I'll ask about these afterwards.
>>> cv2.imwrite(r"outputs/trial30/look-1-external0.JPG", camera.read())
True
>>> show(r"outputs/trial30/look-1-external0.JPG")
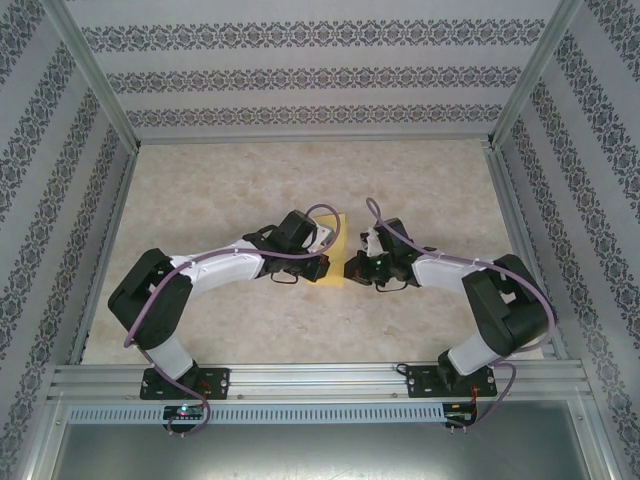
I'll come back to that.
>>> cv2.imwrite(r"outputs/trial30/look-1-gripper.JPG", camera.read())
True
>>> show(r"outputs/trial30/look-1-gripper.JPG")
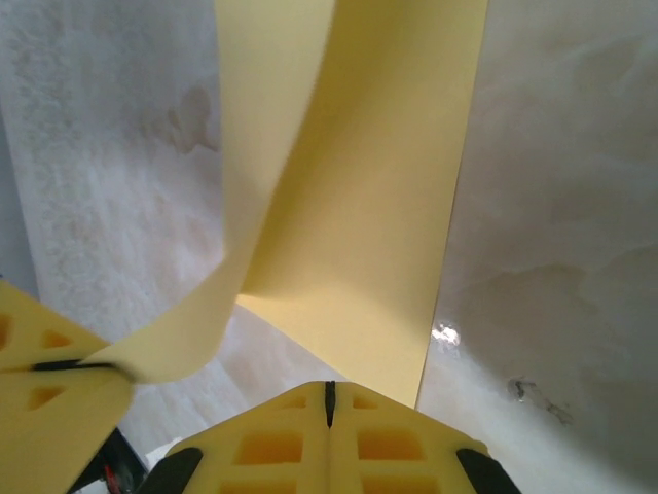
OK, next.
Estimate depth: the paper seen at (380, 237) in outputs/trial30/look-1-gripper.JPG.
The paper seen at (380, 237) in outputs/trial30/look-1-gripper.JPG sits 0.112 m from the camera.

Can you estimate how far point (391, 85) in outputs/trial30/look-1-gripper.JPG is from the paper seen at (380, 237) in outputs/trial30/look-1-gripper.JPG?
Measured in 3D, the distance from the paper seen at (380, 237) in outputs/trial30/look-1-gripper.JPG to point (391, 85) in outputs/trial30/look-1-gripper.JPG is 0.039 m.

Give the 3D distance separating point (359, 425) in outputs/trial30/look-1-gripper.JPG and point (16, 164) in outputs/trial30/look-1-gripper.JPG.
A straight line from point (359, 425) in outputs/trial30/look-1-gripper.JPG to point (16, 164) in outputs/trial30/look-1-gripper.JPG would be 0.616 m long.

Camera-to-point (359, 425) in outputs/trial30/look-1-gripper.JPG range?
Point (359, 425) in outputs/trial30/look-1-gripper.JPG sits 0.071 m from the camera.

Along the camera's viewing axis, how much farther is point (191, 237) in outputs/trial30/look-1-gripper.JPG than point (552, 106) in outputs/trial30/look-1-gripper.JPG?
Behind point (552, 106) in outputs/trial30/look-1-gripper.JPG, at a greater camera distance, sits point (191, 237) in outputs/trial30/look-1-gripper.JPG, by 0.119 m.

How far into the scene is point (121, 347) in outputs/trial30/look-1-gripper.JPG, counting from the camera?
Measured from the camera, point (121, 347) in outputs/trial30/look-1-gripper.JPG is 0.093 m away.

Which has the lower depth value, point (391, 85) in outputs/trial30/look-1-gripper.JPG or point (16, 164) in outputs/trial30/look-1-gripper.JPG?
Comparing point (391, 85) in outputs/trial30/look-1-gripper.JPG with point (16, 164) in outputs/trial30/look-1-gripper.JPG, the nearer to the camera is point (391, 85) in outputs/trial30/look-1-gripper.JPG.

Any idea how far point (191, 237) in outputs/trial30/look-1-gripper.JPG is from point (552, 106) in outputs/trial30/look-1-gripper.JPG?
As the crow flies, point (191, 237) in outputs/trial30/look-1-gripper.JPG to point (552, 106) in outputs/trial30/look-1-gripper.JPG is 0.163 m.

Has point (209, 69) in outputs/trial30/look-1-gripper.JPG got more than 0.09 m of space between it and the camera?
Yes

